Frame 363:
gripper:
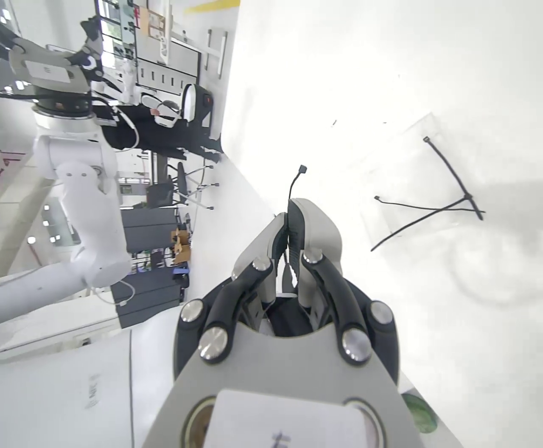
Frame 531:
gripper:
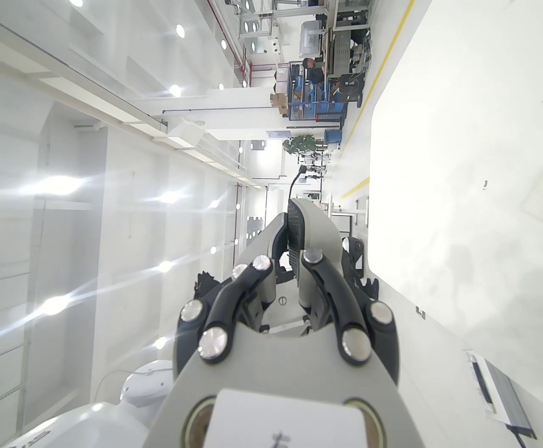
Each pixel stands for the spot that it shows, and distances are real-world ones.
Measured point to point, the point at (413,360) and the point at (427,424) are 36.9cm apart.
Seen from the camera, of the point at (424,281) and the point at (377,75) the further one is the point at (377,75).
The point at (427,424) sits 135.3cm from the camera.
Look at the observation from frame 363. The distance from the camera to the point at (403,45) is 20.0cm.
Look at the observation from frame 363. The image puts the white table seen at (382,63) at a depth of 21.8cm.
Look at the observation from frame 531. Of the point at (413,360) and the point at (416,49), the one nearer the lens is the point at (416,49).
